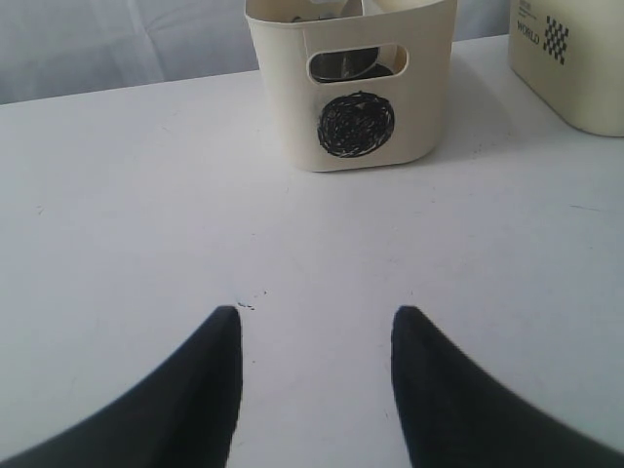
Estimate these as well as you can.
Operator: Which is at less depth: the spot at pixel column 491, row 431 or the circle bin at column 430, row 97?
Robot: the spot at pixel column 491, row 431
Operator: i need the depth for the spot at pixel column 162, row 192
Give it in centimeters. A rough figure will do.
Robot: 46 cm
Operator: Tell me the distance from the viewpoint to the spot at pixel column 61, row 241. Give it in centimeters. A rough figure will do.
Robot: 41 cm
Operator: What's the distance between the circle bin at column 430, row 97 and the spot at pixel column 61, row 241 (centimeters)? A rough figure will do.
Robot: 34 cm
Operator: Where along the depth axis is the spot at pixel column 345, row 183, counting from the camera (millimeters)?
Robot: 437 mm
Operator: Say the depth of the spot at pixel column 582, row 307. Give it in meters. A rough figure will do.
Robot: 0.30 m
